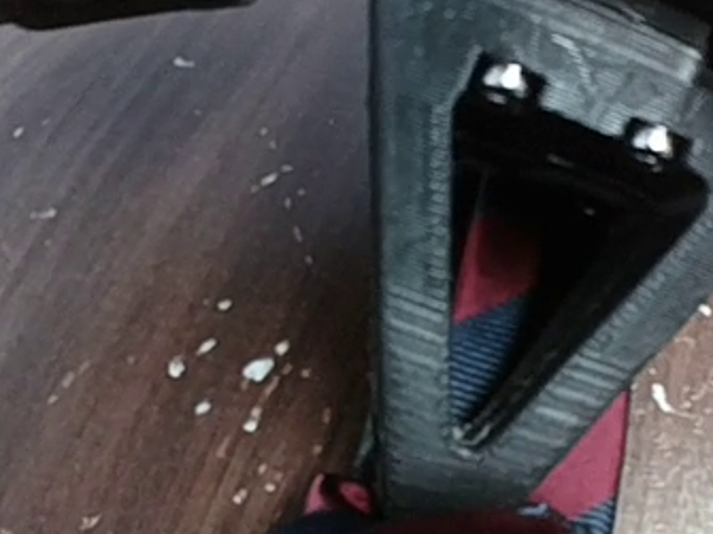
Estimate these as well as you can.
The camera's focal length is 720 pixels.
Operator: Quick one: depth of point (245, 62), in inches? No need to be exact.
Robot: approximately 8 inches
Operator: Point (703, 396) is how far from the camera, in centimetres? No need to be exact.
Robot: approximately 12 centimetres
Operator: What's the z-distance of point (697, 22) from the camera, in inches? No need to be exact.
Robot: approximately 3 inches
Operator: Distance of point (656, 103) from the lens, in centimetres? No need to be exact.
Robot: approximately 8 centimetres
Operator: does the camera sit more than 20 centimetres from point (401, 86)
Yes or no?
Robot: no
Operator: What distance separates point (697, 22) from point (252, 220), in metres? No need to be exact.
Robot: approximately 0.10 metres
